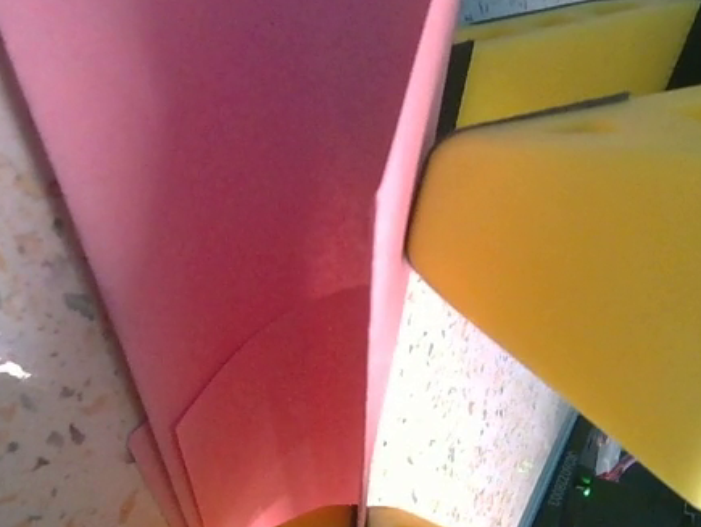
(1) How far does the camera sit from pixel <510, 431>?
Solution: 244 mm
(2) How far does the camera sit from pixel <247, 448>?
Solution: 91 mm
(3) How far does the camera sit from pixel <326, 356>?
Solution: 95 mm
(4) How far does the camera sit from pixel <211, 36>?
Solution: 72 mm
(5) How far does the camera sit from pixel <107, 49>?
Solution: 63 mm
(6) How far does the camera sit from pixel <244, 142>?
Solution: 78 mm
